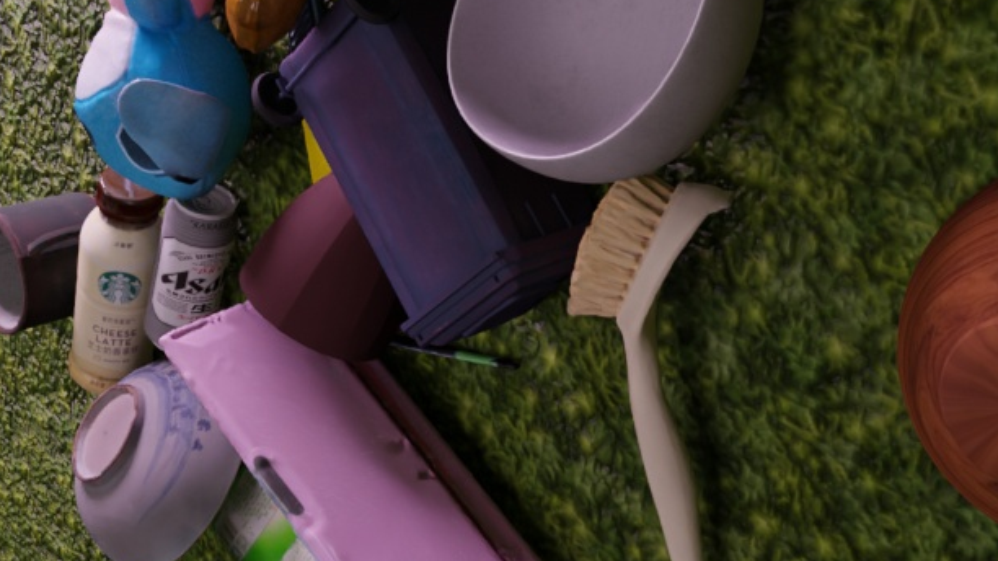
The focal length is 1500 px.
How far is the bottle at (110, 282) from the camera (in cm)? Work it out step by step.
Endpoints: (113, 171), (94, 395)
True size ≈ 14.4 cm
Apparent size = √((113 - 94)² + (395 - 171)²) = 225 px
Distance from the camera = focal length × true size / apparent size = 1500 × 14.4 / 225 = 96.0 cm
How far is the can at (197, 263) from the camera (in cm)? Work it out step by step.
Endpoints: (225, 185), (151, 341)
True size ≈ 10.6 cm
Apparent size = √((225 - 151)² + (341 - 185)²) = 173 px
Distance from the camera = focal length × true size / apparent size = 1500 × 10.6 / 173 = 91.9 cm
